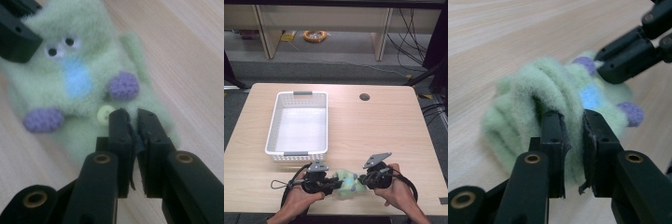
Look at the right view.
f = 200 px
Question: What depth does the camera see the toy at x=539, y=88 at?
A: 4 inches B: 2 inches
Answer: A

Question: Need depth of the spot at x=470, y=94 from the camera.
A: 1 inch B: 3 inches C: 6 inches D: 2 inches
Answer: C

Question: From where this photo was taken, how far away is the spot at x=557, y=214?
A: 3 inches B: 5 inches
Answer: B

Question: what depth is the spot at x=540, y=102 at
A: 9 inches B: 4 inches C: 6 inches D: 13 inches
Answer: B

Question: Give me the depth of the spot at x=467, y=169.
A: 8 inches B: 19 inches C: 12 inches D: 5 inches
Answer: D

